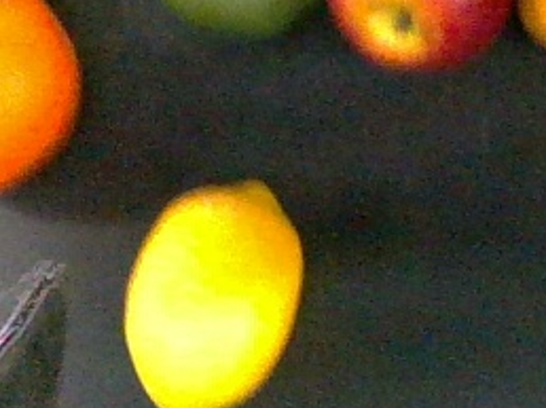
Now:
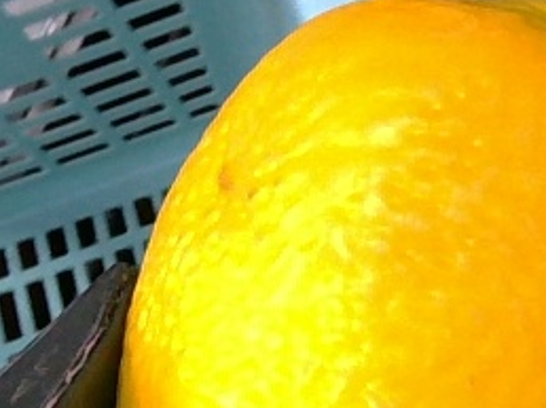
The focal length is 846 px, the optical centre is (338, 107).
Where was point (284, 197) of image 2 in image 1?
moved
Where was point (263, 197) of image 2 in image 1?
moved
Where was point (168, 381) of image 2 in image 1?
moved
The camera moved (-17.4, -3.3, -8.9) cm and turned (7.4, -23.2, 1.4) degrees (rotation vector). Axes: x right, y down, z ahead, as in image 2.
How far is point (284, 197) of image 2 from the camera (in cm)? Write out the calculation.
Same point in image 1: it moved, so can't triangulate
Depth ≈ 7.2 cm
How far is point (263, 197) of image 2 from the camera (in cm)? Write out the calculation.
Same point in image 1: it moved, so can't triangulate
Depth ≈ 7.3 cm
